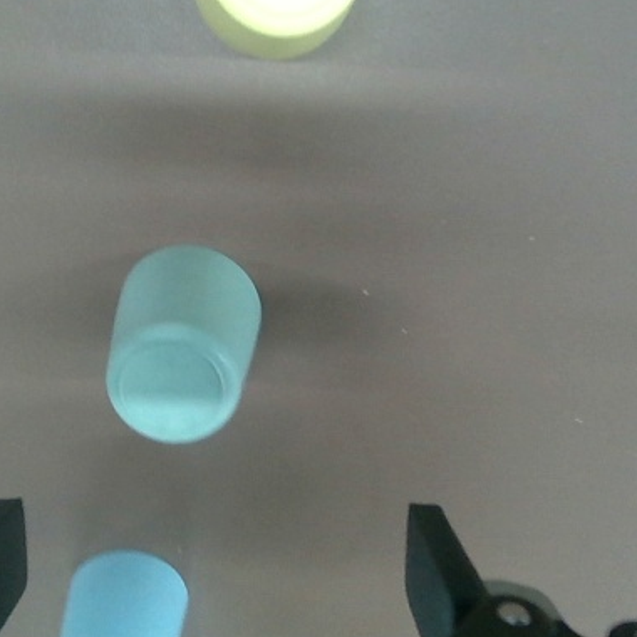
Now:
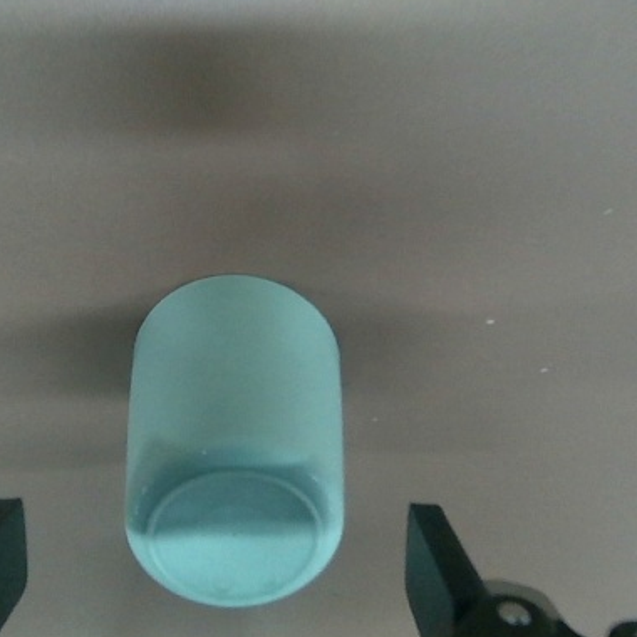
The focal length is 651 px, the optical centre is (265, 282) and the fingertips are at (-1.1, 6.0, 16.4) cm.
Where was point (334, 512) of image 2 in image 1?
[234, 382]
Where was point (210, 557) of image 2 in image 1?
[157, 404]
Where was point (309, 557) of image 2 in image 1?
[216, 410]
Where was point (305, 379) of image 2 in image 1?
[231, 308]
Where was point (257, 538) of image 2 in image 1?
[186, 394]
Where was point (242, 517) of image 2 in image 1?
[178, 378]
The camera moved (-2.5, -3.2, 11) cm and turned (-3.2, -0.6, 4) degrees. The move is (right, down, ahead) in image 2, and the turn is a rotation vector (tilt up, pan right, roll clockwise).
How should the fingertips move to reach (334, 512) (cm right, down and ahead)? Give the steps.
Same point in image 1: (234, 382)
Lens distortion: small
Corrected for the turn = (234, 382) rotated by (3.2, 0.6, -4) degrees = (247, 347)
Shift in y = 347 - 512 = -165 px
Pixels from centre = 347 - 282 = 65 px
Depth = (focal length * move down - pixels from centre * move ahead) / shift = (651 * (-3.2) - 65 * 11) / (-165) = (-2083.2 - 715) / (-165) = -2798.2 / (-165) = 17.0 cm
Right of the camera = (x - centre x) * depth / focal length = (334 - 265) * 17.0 / 651 = 1.8 cm
Down from the camera = (y - centre y) * depth / focal length = (512 - 282) * 17.0 / 651 = 6.0 cm
From the fingertips = (right, down, depth) - fingertips = (1.8, 6.0, 17.0) - (-1.1, 6.0, 16.4) = (2.9, 0.0, 0.6) cm
If I closed now, would that point be between the fingertips? maybe
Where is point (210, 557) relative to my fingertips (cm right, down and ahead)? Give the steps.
Same point in image 1: (157, 404)
Lens distortion: small
Corrected for the turn = (157, 404) rotated by (3.2, 0.6, -4) degrees = (172, 373)
Shift in y = 373 - 557 = -184 px
Pixels from centre = 373 - 282 = 91 px
Depth = (focal length * move down - pixels from centre * move ahead) / shift = (651 * (-3.2) - 91 * 11) / (-184) = (-2083.2 - 1001) / (-184) = -3084.2 / (-184) = 16.8 cm
Right of the camera = (x - centre x) * depth / focal length = (210 - 265) * 16.8 / 651 = -1.4 cm
Down from the camera = (y - centre y) * depth / focal length = (557 - 282) * 16.8 / 651 = 7.1 cm
From the fingertips = (right, down, depth) - fingertips = (-1.4, 7.1, 16.8) - (-1.1, 6.0, 16.4) = (-0.3, 1.1, 0.4) cm
If I closed now, would that point be between the fingertips? maybe
